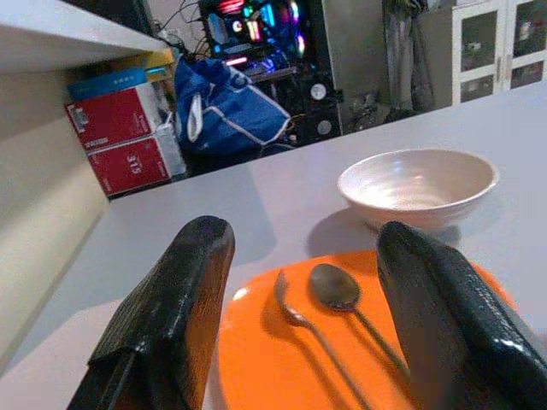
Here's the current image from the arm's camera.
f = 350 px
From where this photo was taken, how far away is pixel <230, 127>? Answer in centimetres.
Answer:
Close to 83.0cm.
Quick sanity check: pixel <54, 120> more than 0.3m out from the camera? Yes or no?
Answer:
Yes
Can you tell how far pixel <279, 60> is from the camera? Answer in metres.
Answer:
Its depth is about 1.226m.
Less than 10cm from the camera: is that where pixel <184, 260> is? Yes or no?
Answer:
Yes
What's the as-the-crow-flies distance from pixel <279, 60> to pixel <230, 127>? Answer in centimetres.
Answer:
52.8cm or so.
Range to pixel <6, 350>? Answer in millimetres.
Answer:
Approximately 395mm.
